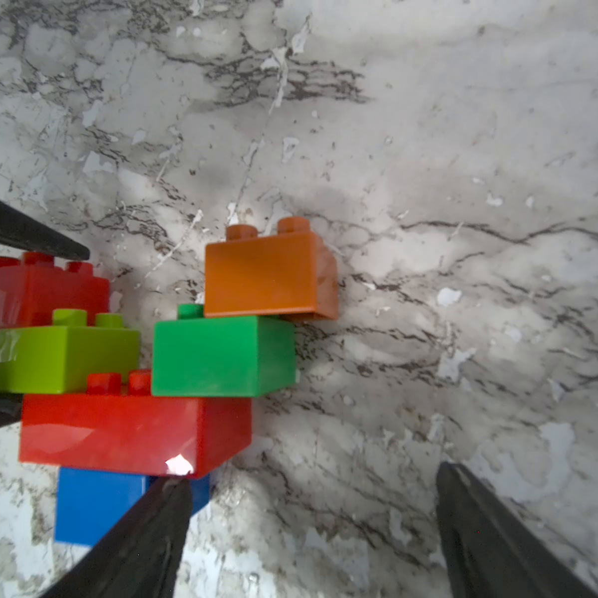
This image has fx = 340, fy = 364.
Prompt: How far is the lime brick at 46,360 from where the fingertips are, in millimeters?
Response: ~85 mm.

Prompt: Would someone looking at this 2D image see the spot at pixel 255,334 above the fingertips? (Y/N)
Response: Y.

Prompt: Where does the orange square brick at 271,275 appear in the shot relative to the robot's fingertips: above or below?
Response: Above.

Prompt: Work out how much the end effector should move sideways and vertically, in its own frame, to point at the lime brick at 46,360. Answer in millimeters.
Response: Left 79 mm, up 27 mm.

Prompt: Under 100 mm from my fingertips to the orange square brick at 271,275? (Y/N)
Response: Y.

